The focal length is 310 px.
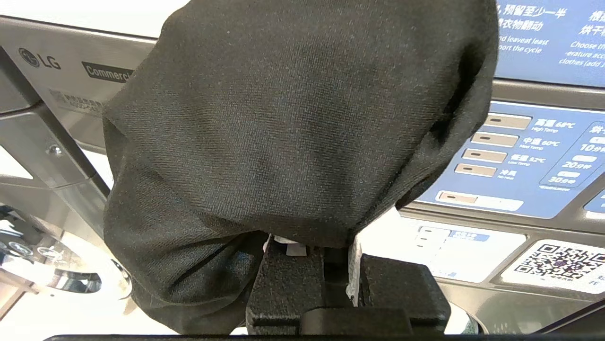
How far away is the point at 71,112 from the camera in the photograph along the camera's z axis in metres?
0.291

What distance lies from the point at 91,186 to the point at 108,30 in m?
0.357

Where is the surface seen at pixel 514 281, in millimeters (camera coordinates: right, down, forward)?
(233, 123, 341)

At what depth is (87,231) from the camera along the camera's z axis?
55.2 centimetres

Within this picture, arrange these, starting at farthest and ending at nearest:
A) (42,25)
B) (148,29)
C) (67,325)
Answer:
(67,325) → (42,25) → (148,29)

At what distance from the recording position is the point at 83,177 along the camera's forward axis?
46.1 centimetres

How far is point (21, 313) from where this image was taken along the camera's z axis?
113.6 centimetres

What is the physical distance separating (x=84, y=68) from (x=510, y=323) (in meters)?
0.589

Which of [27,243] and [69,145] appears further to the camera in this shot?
[27,243]

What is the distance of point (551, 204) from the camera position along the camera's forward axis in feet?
0.782

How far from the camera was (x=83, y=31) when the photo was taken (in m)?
0.213

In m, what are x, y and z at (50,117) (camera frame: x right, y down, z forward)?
(-0.326, -0.068, 0.389)

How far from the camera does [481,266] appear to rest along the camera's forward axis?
0.327m

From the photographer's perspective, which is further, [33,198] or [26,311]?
[26,311]

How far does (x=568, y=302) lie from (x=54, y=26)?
57.1 cm

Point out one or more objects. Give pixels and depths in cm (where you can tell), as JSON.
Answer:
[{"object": "black garment", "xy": [293, 128]}, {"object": "control panel", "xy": [529, 156], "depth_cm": 20.8}]

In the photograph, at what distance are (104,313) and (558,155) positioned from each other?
4.229 ft

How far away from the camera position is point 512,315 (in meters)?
0.413
